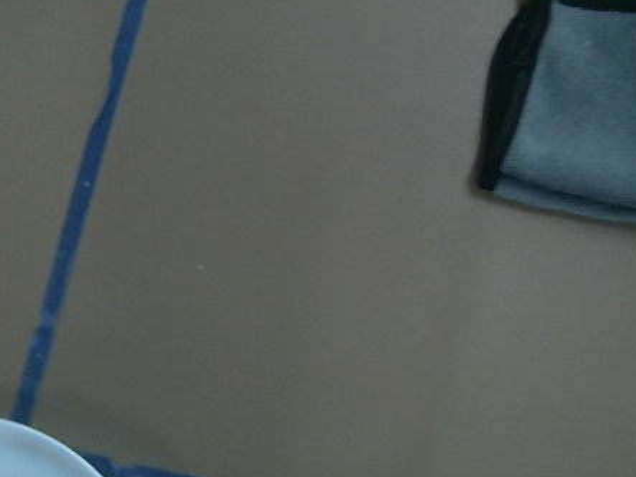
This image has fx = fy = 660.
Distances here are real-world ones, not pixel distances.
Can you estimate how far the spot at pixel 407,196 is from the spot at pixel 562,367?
11.3 centimetres.
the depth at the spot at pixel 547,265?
32.3 centimetres.
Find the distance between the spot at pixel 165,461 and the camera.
31.4 centimetres.
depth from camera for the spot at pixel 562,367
31.3 centimetres.
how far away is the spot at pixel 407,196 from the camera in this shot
33.3 centimetres.
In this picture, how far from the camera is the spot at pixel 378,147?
33.9 centimetres.
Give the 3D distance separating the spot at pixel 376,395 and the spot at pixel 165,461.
10.5 centimetres.
